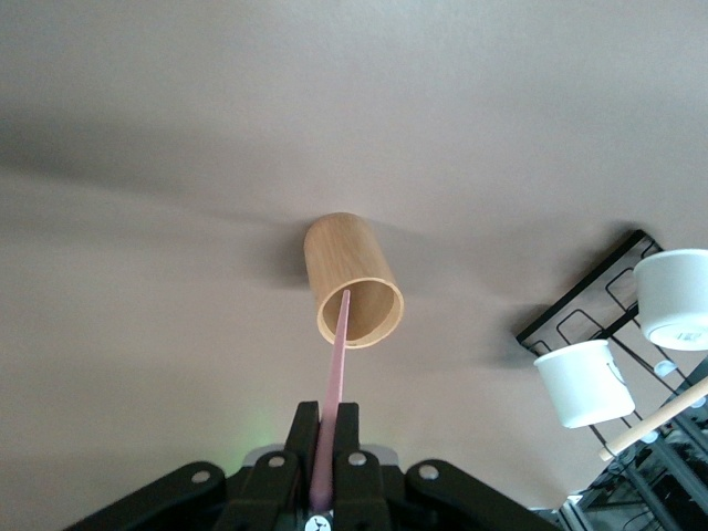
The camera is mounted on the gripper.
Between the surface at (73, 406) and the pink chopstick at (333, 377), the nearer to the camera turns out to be the pink chopstick at (333, 377).
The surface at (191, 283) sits 48 cm from the camera.
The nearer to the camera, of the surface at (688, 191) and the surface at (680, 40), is the surface at (680, 40).
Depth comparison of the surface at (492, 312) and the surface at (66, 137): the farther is the surface at (492, 312).
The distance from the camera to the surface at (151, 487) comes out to 10 cm.
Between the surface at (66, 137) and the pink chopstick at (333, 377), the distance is 35 cm.
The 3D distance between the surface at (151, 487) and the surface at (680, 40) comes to 57 cm.
